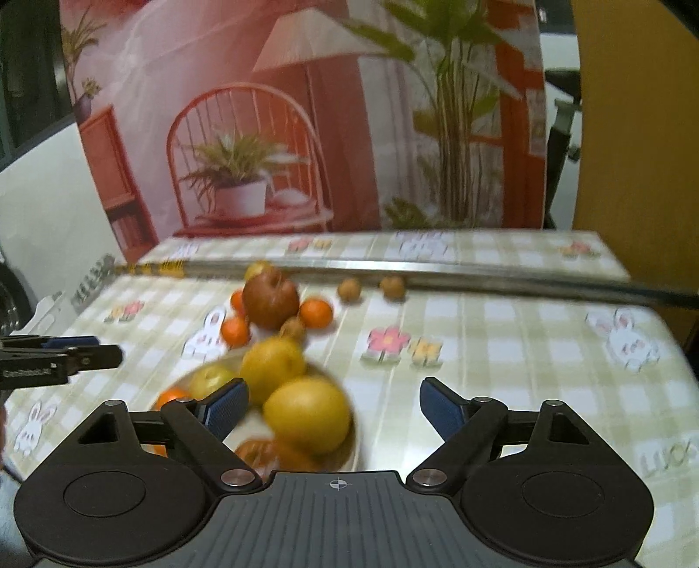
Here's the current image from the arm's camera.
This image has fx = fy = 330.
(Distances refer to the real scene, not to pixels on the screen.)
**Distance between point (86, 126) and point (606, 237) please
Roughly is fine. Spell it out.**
Fifty-five inches

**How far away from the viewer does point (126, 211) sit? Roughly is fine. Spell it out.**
Thirty-four inches

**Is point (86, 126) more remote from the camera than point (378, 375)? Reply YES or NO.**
YES

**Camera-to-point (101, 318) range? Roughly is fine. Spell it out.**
Nineteen inches

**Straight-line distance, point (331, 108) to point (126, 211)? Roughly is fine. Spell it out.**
Twenty-nine inches

